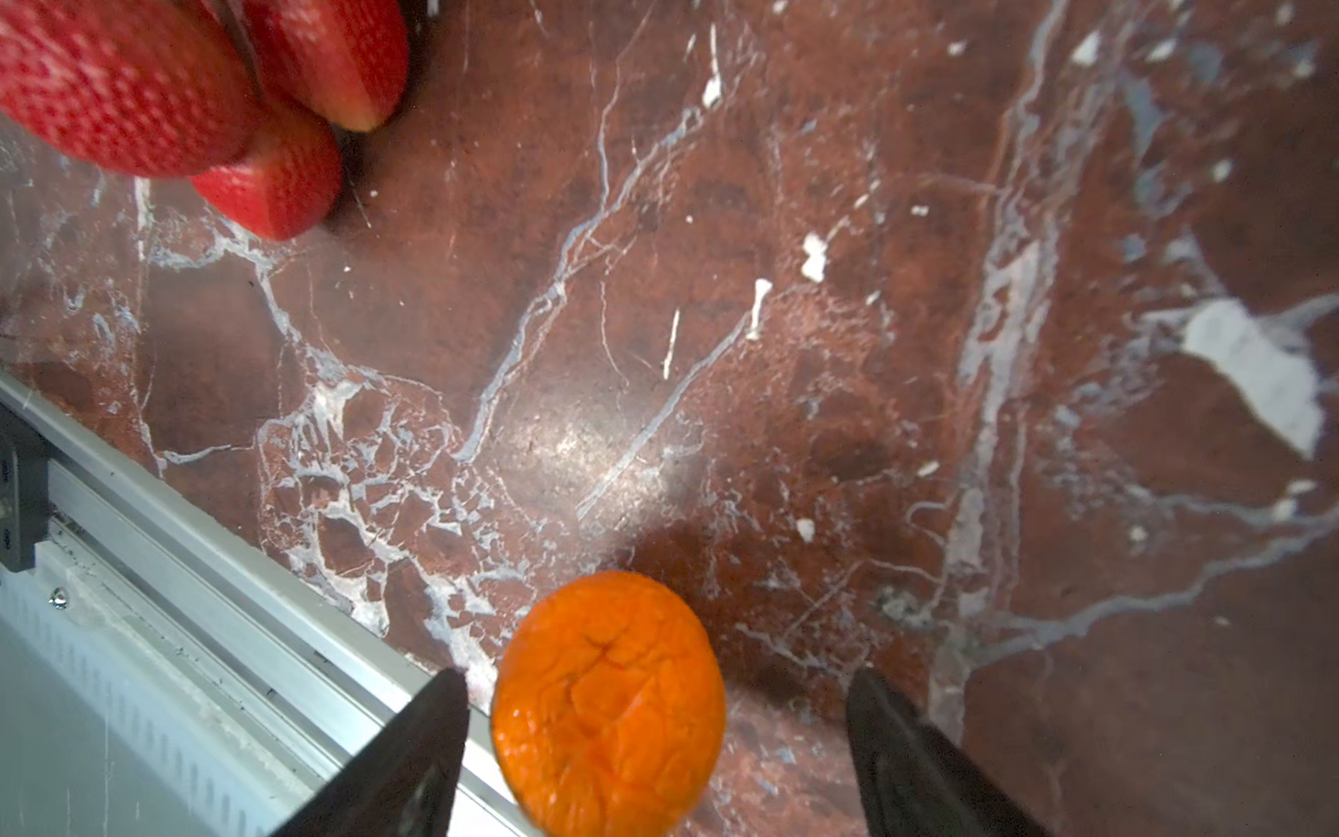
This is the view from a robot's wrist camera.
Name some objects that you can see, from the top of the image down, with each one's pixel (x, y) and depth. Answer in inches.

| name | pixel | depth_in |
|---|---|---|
| red strawberry | [346, 61] | 4.2 |
| red strawberry | [287, 180] | 4.6 |
| orange fruit | [608, 712] | 3.6 |

